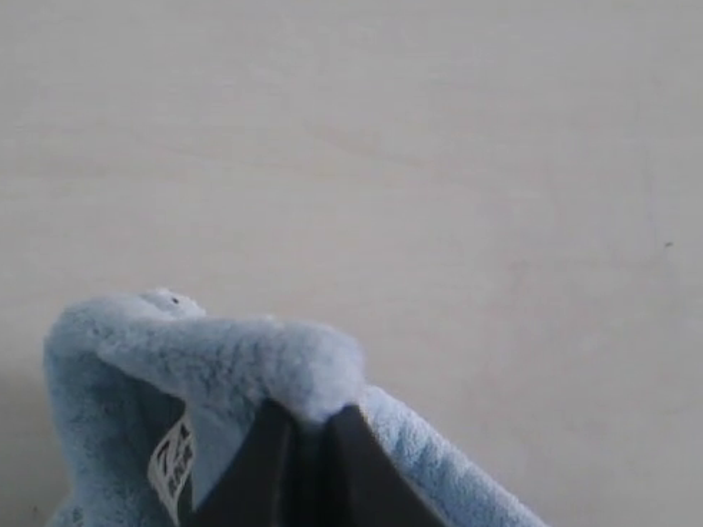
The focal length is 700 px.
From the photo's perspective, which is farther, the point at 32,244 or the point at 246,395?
the point at 32,244

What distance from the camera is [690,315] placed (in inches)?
10.34

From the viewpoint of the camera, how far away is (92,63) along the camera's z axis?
0.886ft

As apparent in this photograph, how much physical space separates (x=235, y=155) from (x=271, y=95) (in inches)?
1.08

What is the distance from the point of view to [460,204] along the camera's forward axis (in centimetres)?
26.6

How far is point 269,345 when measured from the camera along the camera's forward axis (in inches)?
4.59

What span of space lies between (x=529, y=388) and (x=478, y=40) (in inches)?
5.24

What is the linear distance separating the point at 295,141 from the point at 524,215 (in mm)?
90

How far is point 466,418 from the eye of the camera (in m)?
0.252

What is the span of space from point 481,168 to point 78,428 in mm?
182

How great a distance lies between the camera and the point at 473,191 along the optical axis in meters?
0.267

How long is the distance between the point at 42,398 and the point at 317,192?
12.4cm

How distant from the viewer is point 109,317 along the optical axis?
5.09 inches

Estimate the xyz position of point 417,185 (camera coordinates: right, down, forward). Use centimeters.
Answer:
(2.5, -2.9, 26.7)

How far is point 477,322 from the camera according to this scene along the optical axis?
0.259 meters

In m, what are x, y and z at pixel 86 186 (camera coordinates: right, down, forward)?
(-0.100, -0.029, 0.262)

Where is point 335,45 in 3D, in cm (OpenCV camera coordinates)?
(-0.6, -8.5, 27.5)

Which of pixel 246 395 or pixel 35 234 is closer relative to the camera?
pixel 246 395

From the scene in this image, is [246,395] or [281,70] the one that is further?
[281,70]

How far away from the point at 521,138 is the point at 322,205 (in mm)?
79

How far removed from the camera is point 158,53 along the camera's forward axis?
0.272 meters
